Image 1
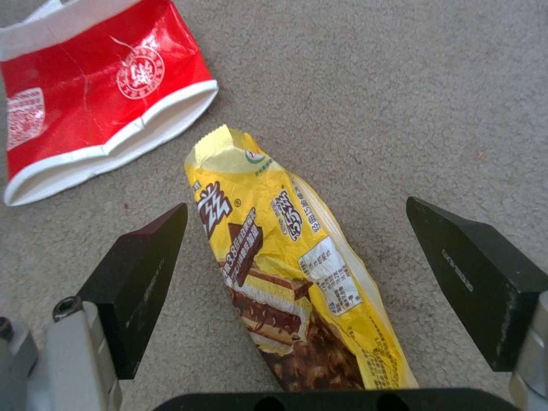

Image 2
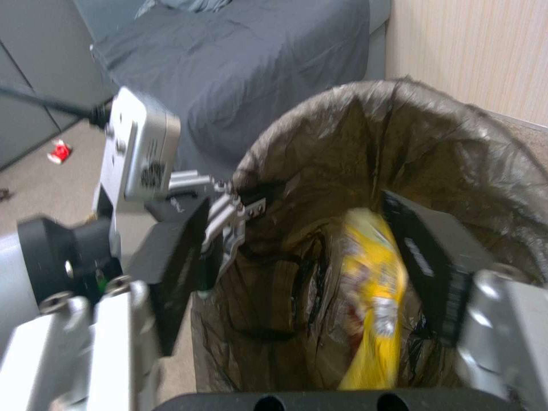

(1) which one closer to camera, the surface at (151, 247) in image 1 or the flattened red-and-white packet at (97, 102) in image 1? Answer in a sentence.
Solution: The surface at (151, 247) in image 1 and the flattened red-and-white packet at (97, 102) in image 1 differ in depth, and the closer of them is the surface at (151, 247) in image 1.
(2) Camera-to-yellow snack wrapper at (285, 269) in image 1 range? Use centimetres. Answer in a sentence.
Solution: The yellow snack wrapper at (285, 269) in image 1 appears at a camera distance of 16.6 cm.
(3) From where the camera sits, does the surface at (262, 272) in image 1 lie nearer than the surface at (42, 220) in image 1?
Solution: Yes
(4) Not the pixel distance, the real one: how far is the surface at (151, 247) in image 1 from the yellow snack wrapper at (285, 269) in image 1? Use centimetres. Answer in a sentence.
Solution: The distance from the surface at (151, 247) in image 1 to the yellow snack wrapper at (285, 269) in image 1 is 8.7 cm.
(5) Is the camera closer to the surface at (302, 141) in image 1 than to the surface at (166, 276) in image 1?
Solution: No
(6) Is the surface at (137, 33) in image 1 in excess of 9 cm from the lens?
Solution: Yes
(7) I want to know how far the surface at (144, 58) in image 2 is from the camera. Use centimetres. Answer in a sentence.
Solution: The z-distance from the camera to the surface at (144, 58) in image 2 is 90.7 cm.
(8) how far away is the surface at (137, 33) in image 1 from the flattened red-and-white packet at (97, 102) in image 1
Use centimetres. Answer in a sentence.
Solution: The distance from the flattened red-and-white packet at (97, 102) in image 1 to the surface at (137, 33) in image 1 is 5.2 cm.
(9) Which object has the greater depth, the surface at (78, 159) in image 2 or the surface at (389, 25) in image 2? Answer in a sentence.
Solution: Depth comparison of the surface at (78, 159) in image 2 and the surface at (389, 25) in image 2: the farther is the surface at (78, 159) in image 2.
